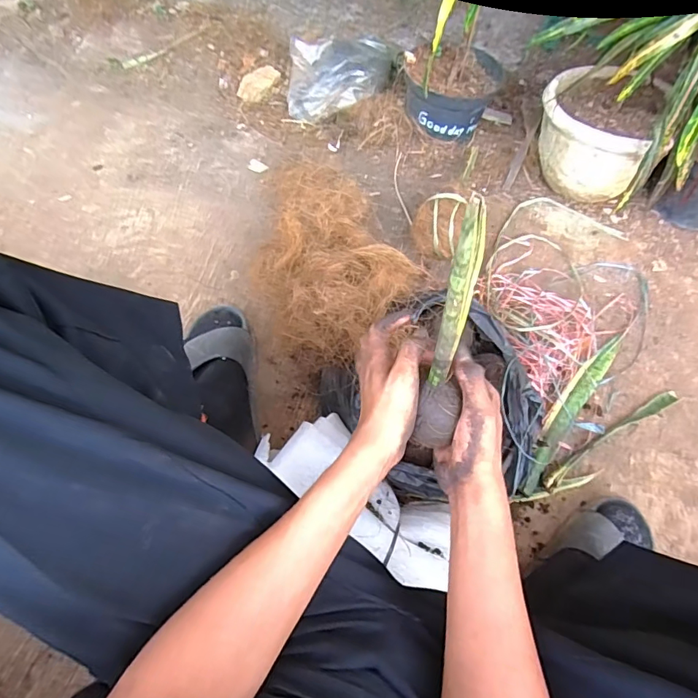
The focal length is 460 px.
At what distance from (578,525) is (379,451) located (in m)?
0.359

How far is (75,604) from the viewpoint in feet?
0.910

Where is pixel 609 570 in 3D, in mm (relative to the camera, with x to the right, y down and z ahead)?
(260, 220, 461)

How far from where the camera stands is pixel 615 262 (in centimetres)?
79.3

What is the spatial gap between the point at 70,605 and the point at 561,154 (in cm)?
85.9

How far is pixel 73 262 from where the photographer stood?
78.6 centimetres

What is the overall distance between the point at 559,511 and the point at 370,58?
34.80 inches

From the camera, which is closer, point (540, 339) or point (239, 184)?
point (540, 339)

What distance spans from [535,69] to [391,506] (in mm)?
1017

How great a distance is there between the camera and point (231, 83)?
3.314 ft

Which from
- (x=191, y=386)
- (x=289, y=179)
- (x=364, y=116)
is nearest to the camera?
(x=191, y=386)

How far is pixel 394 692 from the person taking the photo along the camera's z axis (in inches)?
12.44

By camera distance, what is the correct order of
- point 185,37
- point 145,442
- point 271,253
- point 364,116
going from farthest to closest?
point 185,37 → point 364,116 → point 271,253 → point 145,442

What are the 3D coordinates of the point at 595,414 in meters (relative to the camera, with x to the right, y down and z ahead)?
(0.356, 0.094, 0.668)

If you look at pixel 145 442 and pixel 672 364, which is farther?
pixel 672 364

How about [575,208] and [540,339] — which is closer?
[540,339]

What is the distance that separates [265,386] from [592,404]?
480mm

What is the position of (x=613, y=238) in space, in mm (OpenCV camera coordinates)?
(465, -194, 812)

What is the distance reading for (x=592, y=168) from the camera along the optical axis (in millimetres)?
758

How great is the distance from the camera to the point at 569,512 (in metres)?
0.612

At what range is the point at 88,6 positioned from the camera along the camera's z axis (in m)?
1.192

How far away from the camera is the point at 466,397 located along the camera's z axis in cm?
36.8

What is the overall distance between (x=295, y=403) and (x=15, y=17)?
131.5 cm
